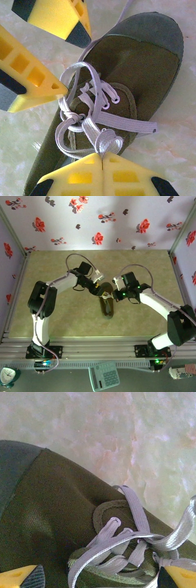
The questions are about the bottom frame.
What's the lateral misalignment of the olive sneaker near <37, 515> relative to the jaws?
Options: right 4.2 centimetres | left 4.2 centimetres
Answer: left 4.2 centimetres
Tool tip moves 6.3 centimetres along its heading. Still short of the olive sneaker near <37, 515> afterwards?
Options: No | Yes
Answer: No
